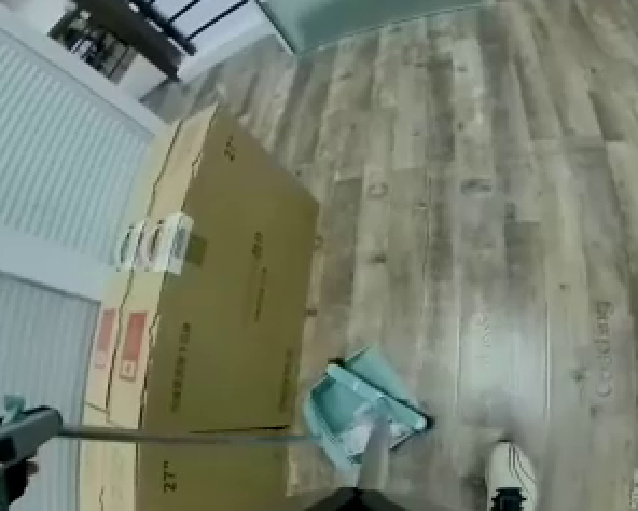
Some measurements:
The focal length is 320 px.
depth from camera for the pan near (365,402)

71.2 centimetres

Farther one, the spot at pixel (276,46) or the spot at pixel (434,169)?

the spot at pixel (276,46)

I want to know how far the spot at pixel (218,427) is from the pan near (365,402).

34.2 centimetres

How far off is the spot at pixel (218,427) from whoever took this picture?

59.2 centimetres

